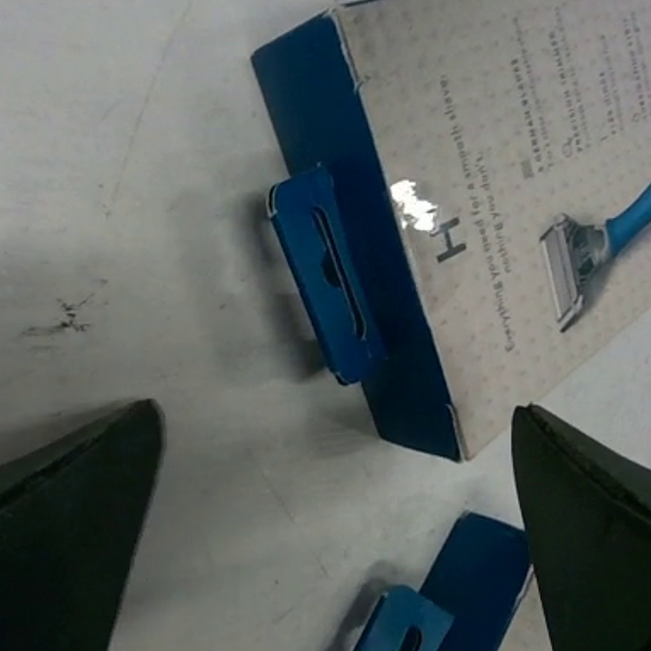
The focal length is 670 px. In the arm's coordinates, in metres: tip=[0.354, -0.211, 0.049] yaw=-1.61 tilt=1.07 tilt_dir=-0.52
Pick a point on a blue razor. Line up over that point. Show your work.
Blue razor: pixel (575, 247)
Spot straight below the gripper: (265, 406)
Offset right in the image ≈ 0.081 m
Offset up in the image ≈ 0.044 m
Image right, in the arm's axes = (cos(yaw), sin(yaw)) = (cos(-1.61), sin(-1.61)) = (-0.039, -0.999)
Image up, in the arm's axes = (-sin(yaw), cos(yaw)) = (0.999, -0.039)
Move = offset right * image right + offset up * image up = 0.081 * (-0.039, -0.999) + 0.044 * (0.999, -0.039) = (0.041, -0.083) m
New position = tip + move = (0.354, -0.211) + (0.041, -0.083) = (0.395, -0.294) m
Length of the move = sqrt(0.041^2 + (-0.083)^2) = 0.093 m
Already lined up (within 0.02 m)? 0.093 >= 0.02, so no
